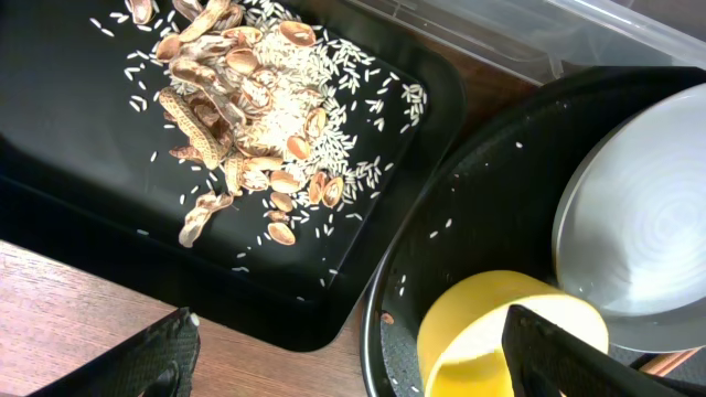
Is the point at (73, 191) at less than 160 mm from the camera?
nope
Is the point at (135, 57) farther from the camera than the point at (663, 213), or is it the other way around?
point at (663, 213)
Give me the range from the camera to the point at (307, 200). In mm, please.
229
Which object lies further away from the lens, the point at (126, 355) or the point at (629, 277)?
point at (629, 277)
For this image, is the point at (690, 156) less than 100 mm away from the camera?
nope
